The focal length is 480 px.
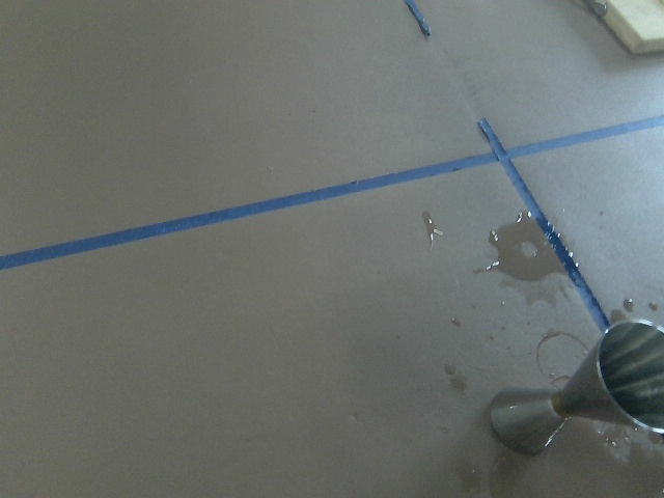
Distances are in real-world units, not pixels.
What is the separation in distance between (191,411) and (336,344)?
0.333 ft

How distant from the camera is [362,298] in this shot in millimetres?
349

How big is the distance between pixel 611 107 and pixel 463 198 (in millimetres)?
226

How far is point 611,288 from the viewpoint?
1.287 feet

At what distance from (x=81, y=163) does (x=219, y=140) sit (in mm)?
104

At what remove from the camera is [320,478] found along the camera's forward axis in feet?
0.951

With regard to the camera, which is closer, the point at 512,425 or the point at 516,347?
the point at 512,425

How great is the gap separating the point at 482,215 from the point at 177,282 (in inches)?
9.79

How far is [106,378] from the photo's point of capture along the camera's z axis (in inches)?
11.59

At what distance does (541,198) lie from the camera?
1.391 ft

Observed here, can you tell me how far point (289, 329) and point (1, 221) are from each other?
21.0 cm

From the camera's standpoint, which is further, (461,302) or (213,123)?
(213,123)

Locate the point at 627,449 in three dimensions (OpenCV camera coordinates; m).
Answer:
(0.203, 0.137, 0.331)

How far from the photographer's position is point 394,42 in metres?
0.487

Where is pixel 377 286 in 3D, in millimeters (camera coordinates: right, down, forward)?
(33, 26, 356)

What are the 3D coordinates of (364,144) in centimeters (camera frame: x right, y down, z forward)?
(2.8, -9.2, 41.6)

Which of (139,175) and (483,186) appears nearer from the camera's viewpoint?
(139,175)

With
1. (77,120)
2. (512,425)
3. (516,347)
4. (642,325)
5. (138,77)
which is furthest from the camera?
(138,77)

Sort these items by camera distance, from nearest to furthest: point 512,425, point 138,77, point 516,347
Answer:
1. point 512,425
2. point 516,347
3. point 138,77

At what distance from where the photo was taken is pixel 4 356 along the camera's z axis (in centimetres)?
29.0

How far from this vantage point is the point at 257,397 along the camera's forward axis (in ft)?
1.001

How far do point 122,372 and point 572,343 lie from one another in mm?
316

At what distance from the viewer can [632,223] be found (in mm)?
430
